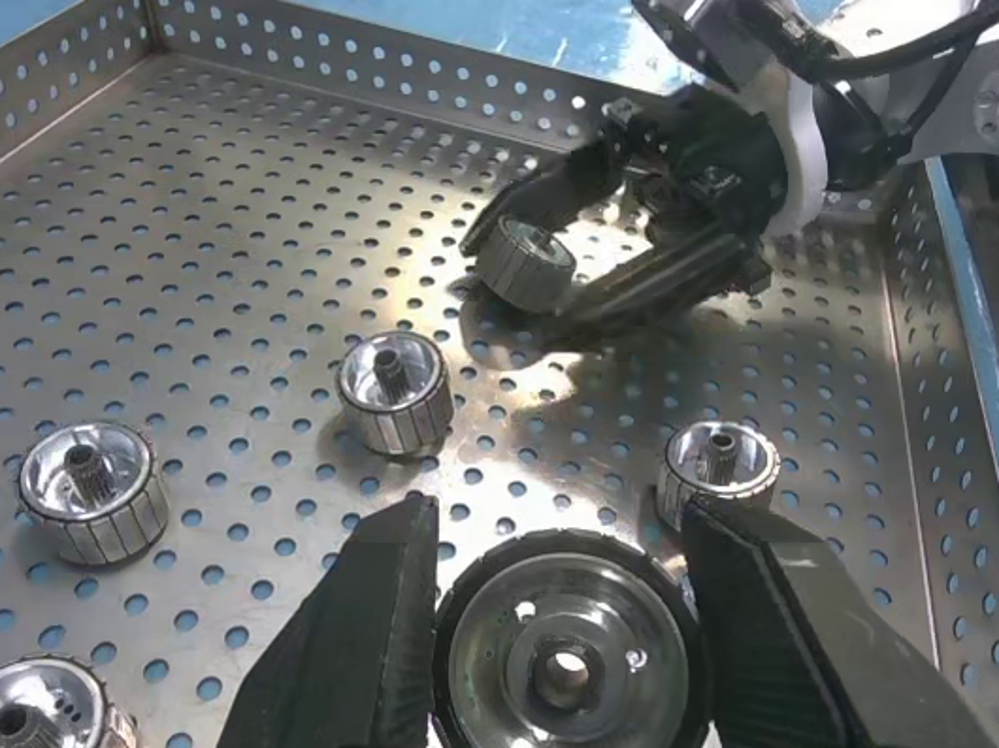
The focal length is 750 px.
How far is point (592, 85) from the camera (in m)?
0.355
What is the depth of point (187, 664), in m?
0.192
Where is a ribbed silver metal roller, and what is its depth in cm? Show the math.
Position in the image: (89, 485)
Opposite edges: (73, 424), (109, 563)
Size in pixels = √((109 − 73)² + (563 − 424)²) = 144 px
Physical size ≈ 4.0 cm
Depth = focal length × physical size ÷ size in pixels = 750 × 4.0 ÷ 144 = 20.8 cm
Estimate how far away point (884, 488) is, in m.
0.248
